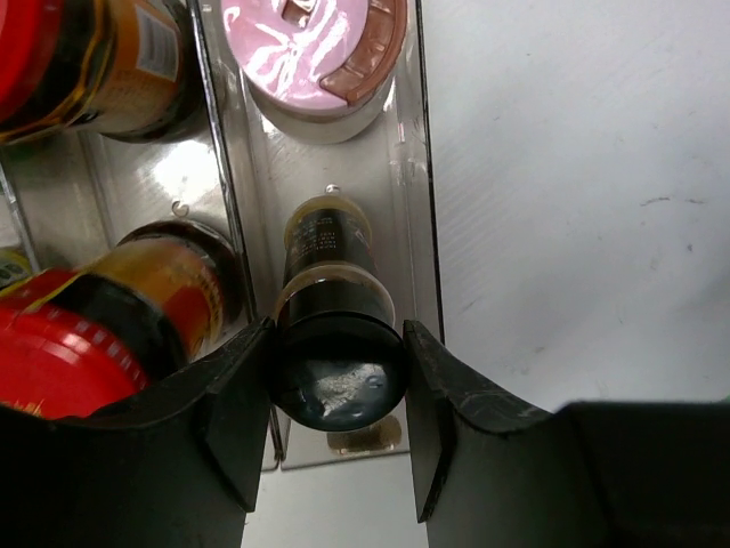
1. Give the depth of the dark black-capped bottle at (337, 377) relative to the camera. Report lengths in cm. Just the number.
11.8
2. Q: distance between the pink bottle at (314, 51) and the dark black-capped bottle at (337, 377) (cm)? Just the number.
8.3
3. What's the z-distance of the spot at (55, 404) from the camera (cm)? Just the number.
10.5
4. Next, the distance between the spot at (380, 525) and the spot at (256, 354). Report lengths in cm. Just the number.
23.5
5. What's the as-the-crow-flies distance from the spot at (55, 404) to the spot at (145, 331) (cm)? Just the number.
2.6
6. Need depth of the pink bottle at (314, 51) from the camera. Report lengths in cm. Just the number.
11.2
